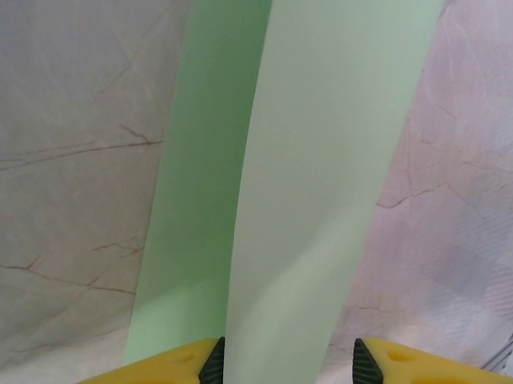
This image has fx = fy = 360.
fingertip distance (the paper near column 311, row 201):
2.4 in.
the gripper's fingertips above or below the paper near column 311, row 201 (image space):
Below.
